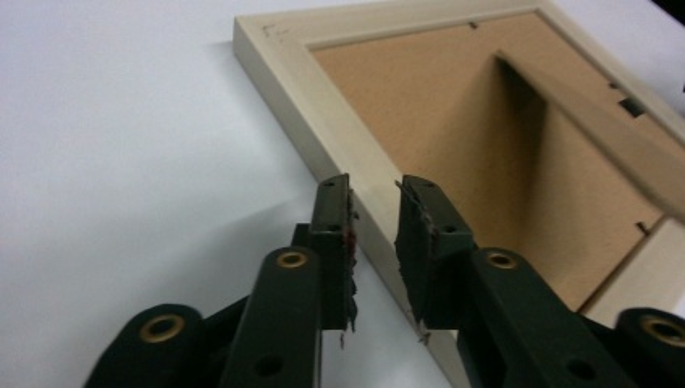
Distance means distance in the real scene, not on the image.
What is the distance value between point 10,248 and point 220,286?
0.061 m

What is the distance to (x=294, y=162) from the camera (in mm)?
150

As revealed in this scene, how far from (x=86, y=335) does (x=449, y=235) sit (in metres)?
0.103

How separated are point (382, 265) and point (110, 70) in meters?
0.137

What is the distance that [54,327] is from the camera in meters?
0.097

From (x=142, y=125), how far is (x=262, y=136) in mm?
46

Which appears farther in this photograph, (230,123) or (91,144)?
(230,123)

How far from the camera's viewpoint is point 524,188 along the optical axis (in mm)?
171

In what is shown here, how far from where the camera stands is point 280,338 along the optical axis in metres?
0.053

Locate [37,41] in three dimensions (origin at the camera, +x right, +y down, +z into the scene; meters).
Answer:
(-0.125, -0.063, 0.143)

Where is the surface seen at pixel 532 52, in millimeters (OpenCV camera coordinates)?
(126, -95, 232)

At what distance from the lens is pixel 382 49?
187mm

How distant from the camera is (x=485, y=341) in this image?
0.066 metres

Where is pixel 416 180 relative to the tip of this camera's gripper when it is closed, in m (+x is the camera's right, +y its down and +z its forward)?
(0.011, -0.012, -0.013)

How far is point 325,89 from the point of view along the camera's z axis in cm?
15.2

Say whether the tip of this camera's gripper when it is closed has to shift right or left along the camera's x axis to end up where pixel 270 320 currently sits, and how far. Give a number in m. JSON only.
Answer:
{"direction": "left", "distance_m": 0.021}

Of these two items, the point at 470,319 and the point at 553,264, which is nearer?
the point at 470,319

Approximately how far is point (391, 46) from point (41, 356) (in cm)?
19.1

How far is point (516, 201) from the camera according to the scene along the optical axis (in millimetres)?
165

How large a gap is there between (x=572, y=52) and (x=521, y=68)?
0.076m

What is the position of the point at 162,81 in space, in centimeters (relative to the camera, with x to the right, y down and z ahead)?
(-7.8, -4.9, 15.1)

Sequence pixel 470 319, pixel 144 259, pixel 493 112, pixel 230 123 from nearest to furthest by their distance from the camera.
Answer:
pixel 470 319, pixel 144 259, pixel 230 123, pixel 493 112

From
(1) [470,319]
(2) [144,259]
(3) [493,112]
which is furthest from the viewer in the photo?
(3) [493,112]

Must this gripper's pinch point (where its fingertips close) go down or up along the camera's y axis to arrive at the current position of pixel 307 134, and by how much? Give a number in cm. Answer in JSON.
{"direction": "up", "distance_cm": 3.2}

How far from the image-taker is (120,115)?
136 millimetres

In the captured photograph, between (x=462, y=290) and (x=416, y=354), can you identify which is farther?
(x=416, y=354)

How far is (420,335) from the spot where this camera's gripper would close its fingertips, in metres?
0.048
